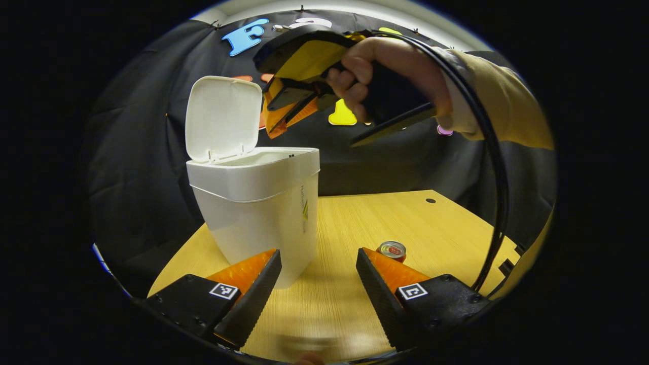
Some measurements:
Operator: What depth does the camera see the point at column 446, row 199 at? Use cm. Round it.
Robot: 64 cm
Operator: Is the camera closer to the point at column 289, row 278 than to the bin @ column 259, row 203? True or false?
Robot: false
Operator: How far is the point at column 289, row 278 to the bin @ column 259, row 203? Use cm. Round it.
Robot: 19 cm
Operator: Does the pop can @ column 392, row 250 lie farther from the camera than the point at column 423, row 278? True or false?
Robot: true
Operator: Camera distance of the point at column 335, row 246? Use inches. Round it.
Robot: 15 in
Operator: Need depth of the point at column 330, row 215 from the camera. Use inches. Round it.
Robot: 21 in
